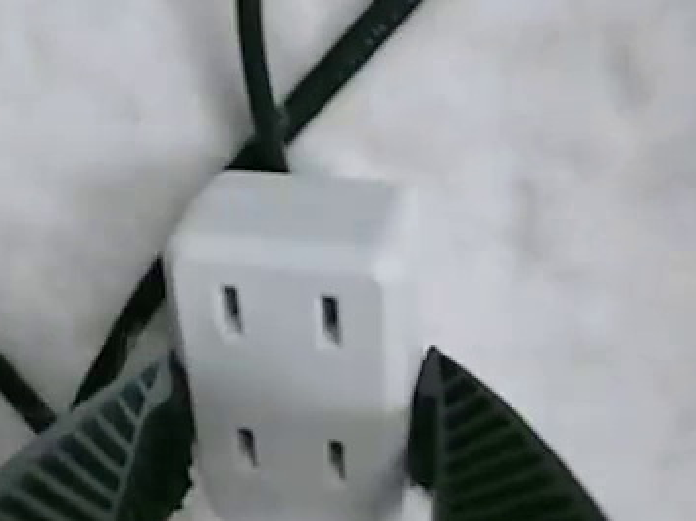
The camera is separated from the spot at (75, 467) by 10 cm.
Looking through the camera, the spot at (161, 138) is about 12 cm away.
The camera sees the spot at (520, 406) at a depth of 14 cm.
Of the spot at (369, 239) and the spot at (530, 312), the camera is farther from the spot at (530, 312).
